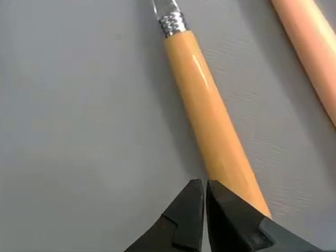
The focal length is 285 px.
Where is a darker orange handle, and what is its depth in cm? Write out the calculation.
Location: (241, 179)
Endpoints: (196, 137), (231, 122)
Apparent span = sqrt((231 - 196)^2 + (137 - 122)^2) = 38 px
Physical span ≈ 1.6 cm
Depth = focal length * physical span / apparent span = 285 * 1.6 / 38 = 12.0 cm
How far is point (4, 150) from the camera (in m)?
0.123
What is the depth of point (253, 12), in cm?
13.3
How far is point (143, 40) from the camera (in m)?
0.129
